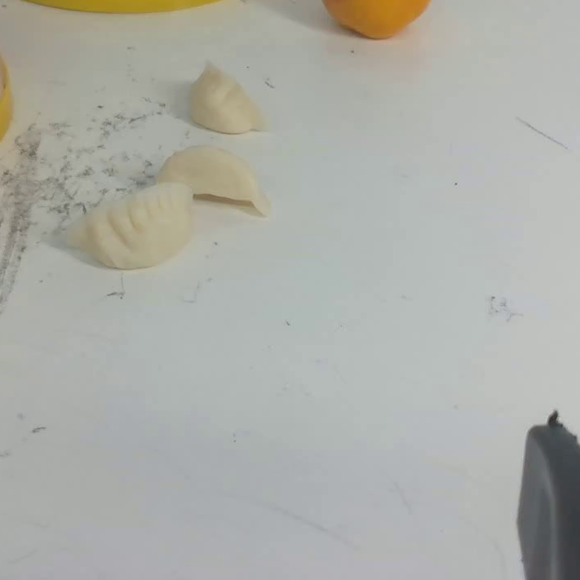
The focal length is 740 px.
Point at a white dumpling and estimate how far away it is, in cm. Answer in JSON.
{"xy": [135, 232], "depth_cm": 31.4}
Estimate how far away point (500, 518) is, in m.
0.239
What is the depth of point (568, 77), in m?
0.467
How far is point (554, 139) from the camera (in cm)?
41.1
